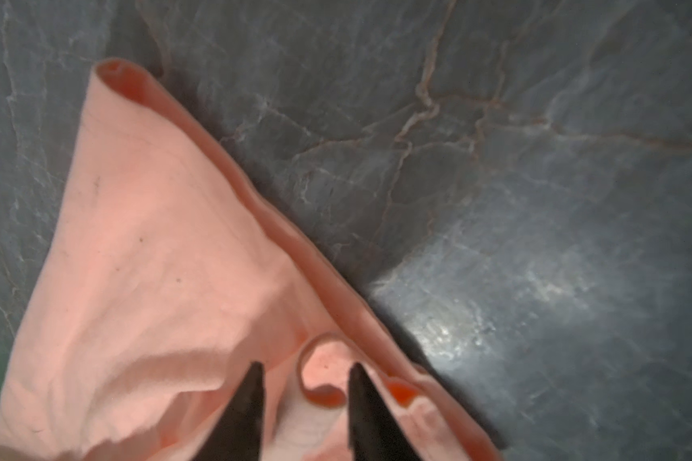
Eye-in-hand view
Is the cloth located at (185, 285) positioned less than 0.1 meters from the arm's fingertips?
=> Yes.
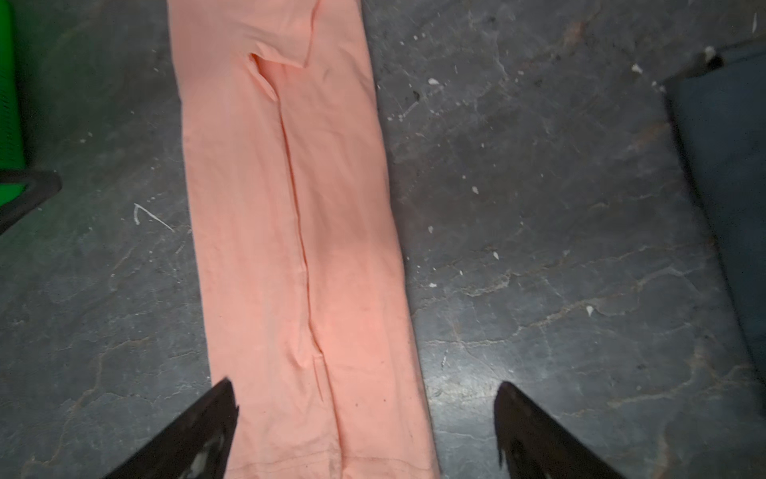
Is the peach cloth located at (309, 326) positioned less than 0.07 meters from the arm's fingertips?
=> No.
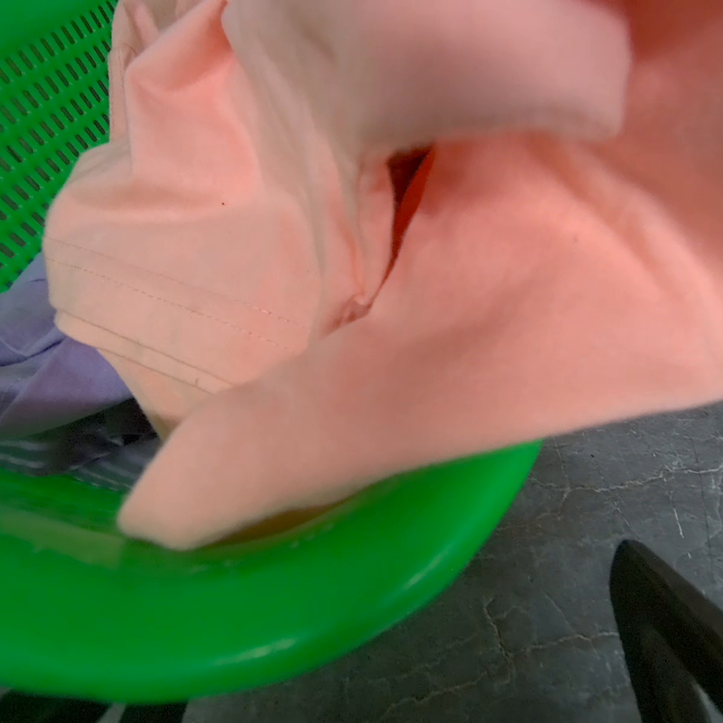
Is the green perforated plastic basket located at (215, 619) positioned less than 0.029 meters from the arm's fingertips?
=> No.
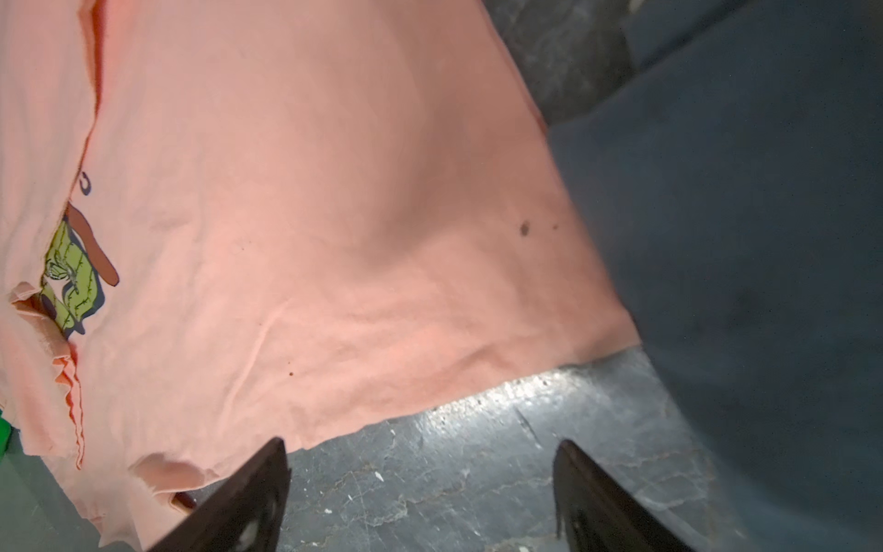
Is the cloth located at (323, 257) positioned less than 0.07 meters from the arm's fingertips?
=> No.
